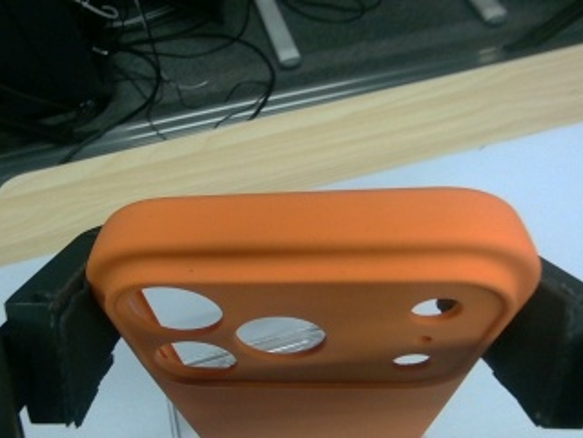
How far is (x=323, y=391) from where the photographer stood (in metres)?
0.090

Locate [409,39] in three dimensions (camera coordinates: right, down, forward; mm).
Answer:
(397, -613, 1390)

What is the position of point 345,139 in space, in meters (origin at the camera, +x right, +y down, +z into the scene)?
(0.047, -0.070, 0.358)

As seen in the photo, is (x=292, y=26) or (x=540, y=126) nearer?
(x=540, y=126)

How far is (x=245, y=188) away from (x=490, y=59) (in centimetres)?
132.2

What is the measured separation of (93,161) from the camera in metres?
0.345

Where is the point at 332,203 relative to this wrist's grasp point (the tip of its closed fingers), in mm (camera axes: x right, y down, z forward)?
(8, -10, -49)

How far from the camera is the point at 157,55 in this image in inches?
53.36

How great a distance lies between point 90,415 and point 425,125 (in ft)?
1.132

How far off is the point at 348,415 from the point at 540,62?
424 mm

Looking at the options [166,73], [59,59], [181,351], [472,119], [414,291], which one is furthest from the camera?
[166,73]

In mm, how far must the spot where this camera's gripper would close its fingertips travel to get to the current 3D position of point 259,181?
228

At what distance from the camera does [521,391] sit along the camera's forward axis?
0.079m

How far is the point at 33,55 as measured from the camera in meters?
1.010

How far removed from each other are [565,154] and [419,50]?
3.884 ft

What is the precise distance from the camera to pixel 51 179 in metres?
0.333

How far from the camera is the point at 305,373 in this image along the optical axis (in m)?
0.086

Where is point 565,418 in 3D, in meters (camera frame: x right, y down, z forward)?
(0.048, 0.035, 0.074)

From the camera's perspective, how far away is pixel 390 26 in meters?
1.417

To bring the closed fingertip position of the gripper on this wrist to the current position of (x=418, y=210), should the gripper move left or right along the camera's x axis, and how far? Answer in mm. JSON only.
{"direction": "right", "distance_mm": 21}

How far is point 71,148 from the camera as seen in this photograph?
1173mm

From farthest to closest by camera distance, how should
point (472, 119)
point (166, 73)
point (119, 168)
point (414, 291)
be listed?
point (166, 73), point (472, 119), point (119, 168), point (414, 291)

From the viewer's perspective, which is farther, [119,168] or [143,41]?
[143,41]

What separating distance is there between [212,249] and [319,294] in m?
0.018

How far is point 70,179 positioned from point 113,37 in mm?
1261

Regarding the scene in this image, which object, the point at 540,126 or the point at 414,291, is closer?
the point at 414,291

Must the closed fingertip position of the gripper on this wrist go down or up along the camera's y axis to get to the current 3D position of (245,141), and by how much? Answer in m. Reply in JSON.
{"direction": "up", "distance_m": 0.078}
